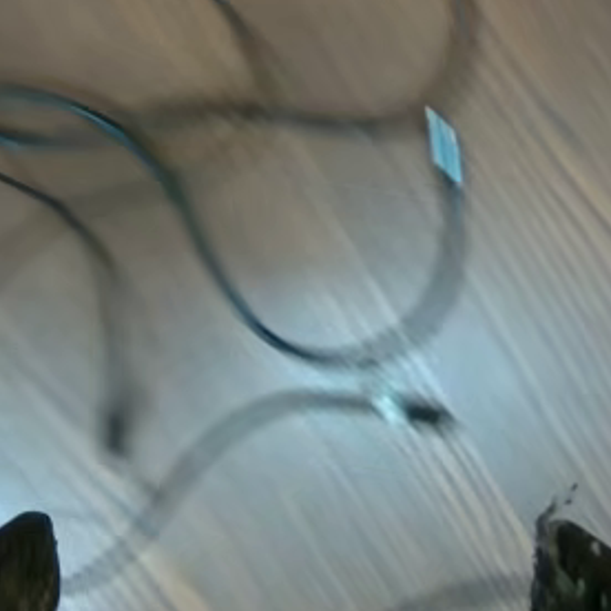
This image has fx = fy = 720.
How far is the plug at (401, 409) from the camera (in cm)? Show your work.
Physical size ≈ 4.5 cm
Edge pixels: (369, 400), (453, 423)
Size in pixels = √((453 - 369)² + (423 - 400)²) = 87 px
Depth = focal length × physical size / size in pixels = 720 × 4.5 / 87 = 37.2 cm
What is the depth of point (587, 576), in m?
0.078
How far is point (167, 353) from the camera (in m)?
0.355
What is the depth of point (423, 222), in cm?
35.9
